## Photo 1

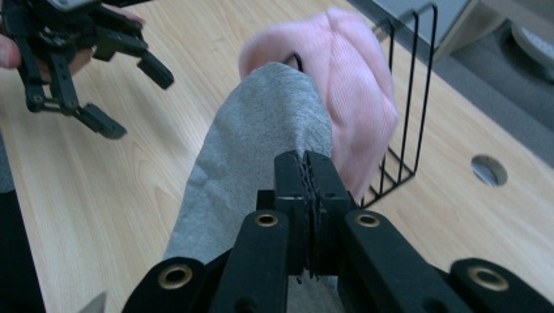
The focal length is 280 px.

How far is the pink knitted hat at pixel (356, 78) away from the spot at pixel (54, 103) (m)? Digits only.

0.242

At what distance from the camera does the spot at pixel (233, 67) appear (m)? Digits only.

0.437

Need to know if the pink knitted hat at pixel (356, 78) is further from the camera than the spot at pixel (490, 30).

no

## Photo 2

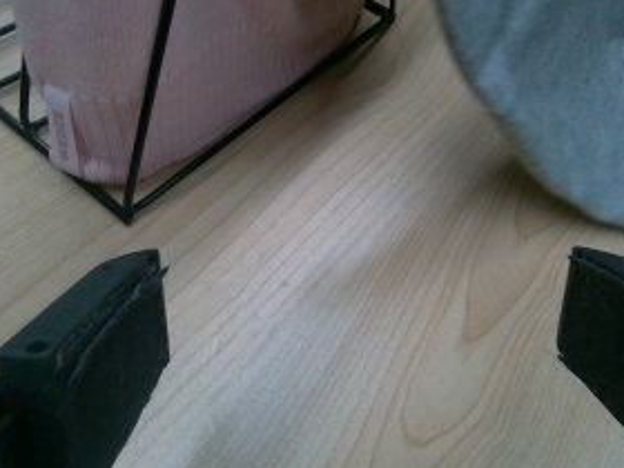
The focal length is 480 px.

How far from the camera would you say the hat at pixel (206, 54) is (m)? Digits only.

0.175

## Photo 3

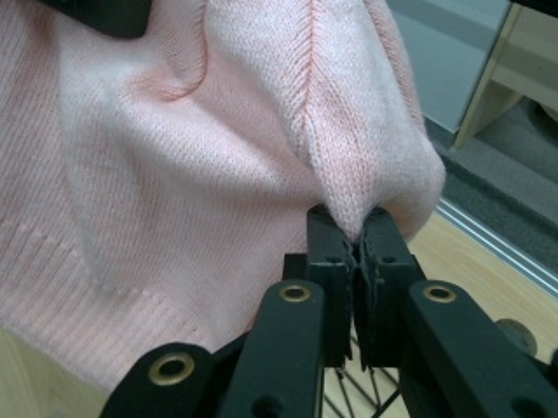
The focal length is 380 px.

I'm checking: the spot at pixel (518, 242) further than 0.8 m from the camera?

yes

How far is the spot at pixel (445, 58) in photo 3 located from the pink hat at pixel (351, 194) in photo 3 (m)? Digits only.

1.474

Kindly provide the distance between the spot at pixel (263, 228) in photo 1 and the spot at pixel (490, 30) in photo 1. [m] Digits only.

2.045

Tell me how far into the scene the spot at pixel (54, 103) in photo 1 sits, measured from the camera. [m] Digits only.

0.233

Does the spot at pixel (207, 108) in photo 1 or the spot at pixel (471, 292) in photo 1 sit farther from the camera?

spot at pixel (207, 108) in photo 1

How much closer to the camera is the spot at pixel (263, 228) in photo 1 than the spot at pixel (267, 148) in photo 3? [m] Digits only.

0.050

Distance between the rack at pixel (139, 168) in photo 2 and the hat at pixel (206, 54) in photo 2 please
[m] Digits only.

0.048

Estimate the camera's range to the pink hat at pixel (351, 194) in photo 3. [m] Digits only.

0.096

